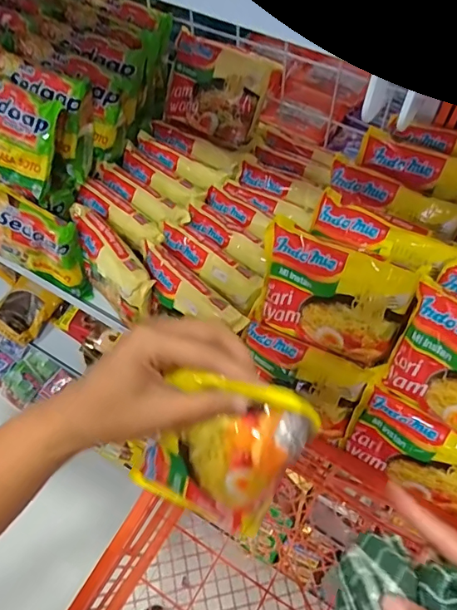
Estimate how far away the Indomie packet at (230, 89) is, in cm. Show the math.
Edges: (176, 39), (281, 78)
Real span ≈ 12.9 cm
Span in the image = √((281 − 176)² + (78 − 39)²) = 112 px
Focal length ≈ 470 px
Depth = focal length × real span ÷ span in the image = 470 × 12.9 ÷ 112 = 54.1 cm
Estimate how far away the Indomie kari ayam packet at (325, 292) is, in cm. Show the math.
Edges: (264, 248), (410, 310)
Real span ≈ 14.1 cm
Span in the image = √((410 − 264)² + (310 − 248)²) = 159 px
Depth = focal length × real span ÷ span in the image = 470 × 14.1 ÷ 159 = 41.7 cm
